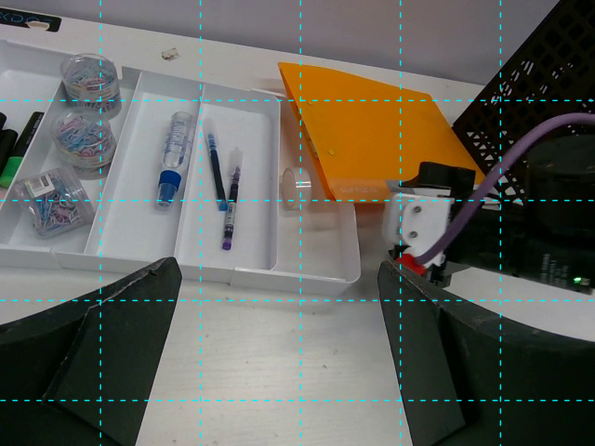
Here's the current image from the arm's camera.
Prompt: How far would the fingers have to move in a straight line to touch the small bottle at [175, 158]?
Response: roughly 30.8 centimeters

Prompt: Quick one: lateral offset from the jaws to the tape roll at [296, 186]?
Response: 1.1 centimeters to the right

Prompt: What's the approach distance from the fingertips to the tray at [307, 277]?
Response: roughly 11.3 centimeters

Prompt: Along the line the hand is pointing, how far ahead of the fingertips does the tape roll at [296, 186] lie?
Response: roughly 22.0 centimeters

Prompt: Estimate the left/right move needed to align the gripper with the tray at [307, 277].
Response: 2.1 centimeters to the right

